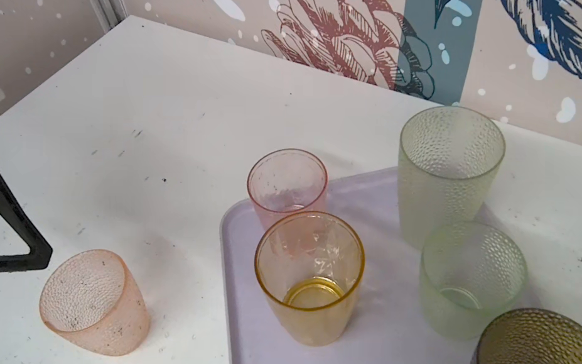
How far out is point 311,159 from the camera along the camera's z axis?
1.328 ft

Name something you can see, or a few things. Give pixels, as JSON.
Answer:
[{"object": "smooth pink glass", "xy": [287, 188]}]

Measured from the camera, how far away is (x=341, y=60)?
0.62m

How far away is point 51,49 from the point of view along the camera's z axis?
75.5 cm

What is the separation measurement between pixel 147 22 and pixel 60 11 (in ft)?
0.48

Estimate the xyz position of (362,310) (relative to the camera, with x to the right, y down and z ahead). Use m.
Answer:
(0.065, 0.111, 0.383)

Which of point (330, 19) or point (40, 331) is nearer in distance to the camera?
point (40, 331)

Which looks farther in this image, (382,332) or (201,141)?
(201,141)

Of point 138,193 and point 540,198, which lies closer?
point 540,198

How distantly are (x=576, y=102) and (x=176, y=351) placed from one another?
485 millimetres

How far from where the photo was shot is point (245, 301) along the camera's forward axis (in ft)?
1.31

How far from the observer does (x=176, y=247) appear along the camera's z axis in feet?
1.49

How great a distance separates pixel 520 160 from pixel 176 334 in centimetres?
40.3

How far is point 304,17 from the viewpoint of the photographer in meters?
0.61

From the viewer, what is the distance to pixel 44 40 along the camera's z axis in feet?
2.43

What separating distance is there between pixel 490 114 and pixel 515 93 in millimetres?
38

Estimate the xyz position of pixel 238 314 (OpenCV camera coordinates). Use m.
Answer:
(-0.051, 0.119, 0.393)

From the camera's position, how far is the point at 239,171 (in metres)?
0.52
